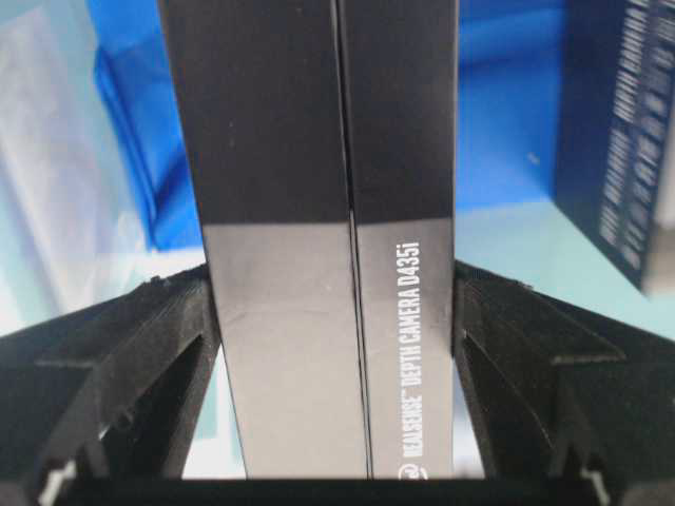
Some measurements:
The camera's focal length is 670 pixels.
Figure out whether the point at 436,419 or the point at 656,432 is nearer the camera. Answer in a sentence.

Measured from the camera, the closer of the point at 656,432 and the point at 436,419 is the point at 656,432.

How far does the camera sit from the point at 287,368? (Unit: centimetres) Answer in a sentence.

From the viewpoint of this photo, the point at 287,368 is 15.2 cm away.

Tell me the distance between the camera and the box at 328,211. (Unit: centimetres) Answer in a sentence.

From where the picture was taken, the box at 328,211 is about 13.5 cm away.

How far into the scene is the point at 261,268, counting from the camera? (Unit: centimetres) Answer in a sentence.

The estimated depth of the point at 261,268 from the camera is 14.1 cm.

